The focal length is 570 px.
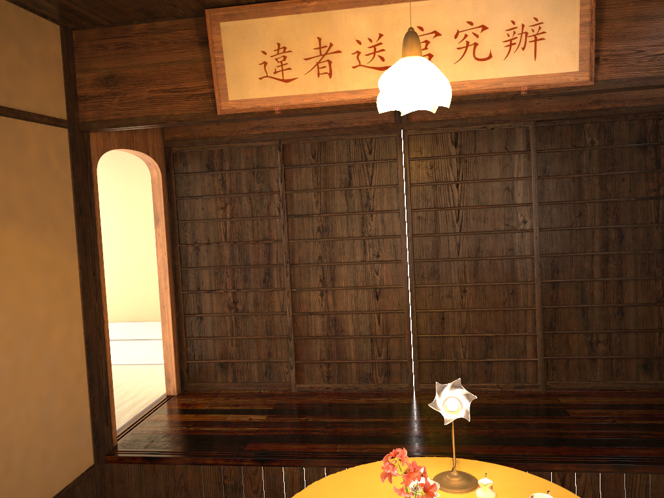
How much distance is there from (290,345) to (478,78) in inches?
99.1

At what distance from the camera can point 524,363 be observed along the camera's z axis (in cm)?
429

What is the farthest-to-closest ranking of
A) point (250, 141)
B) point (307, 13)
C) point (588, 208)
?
point (250, 141), point (588, 208), point (307, 13)

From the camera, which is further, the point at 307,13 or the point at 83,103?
the point at 83,103

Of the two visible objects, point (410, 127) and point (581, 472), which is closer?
point (581, 472)

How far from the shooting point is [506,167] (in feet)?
13.9

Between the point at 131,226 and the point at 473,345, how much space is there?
521 centimetres

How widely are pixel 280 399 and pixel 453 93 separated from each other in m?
2.64

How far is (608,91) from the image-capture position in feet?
10.0

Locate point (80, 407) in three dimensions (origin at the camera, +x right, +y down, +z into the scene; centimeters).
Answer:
(-147, 102, 335)

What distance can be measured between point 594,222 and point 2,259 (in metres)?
3.79

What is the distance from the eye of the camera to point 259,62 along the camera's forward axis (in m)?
3.20

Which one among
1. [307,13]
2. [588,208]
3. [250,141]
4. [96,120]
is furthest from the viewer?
[250,141]

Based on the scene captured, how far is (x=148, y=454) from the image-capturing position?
354 cm

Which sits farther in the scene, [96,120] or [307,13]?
[96,120]

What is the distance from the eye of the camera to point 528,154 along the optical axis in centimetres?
420

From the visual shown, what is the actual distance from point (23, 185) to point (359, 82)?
1.84m

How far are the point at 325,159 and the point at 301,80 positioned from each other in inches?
50.2

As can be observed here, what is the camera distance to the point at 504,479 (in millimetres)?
2493

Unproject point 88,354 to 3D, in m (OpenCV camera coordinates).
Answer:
(-1.46, 0.73, 3.44)

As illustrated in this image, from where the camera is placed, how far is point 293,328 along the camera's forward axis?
14.9 feet

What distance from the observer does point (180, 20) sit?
3.32 meters

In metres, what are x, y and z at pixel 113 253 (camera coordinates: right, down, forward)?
(-2.99, 0.29, 7.87)
